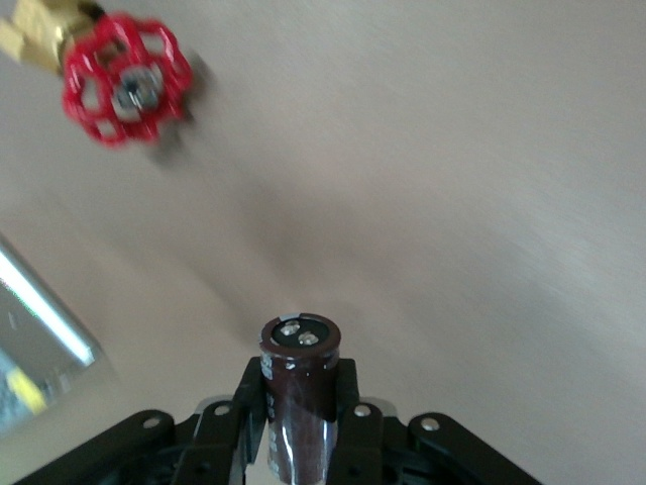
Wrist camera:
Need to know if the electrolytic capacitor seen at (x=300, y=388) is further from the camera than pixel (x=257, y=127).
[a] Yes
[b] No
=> [b] No
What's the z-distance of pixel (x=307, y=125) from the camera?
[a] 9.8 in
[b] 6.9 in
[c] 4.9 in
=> [b] 6.9 in
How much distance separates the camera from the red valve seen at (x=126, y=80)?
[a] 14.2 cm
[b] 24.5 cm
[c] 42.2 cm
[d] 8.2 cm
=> [a] 14.2 cm
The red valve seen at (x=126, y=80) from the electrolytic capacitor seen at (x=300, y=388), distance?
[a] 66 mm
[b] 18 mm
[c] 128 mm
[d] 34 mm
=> [c] 128 mm
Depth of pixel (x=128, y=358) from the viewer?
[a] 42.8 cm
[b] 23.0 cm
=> [b] 23.0 cm
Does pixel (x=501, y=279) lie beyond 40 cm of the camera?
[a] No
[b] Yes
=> [a] No
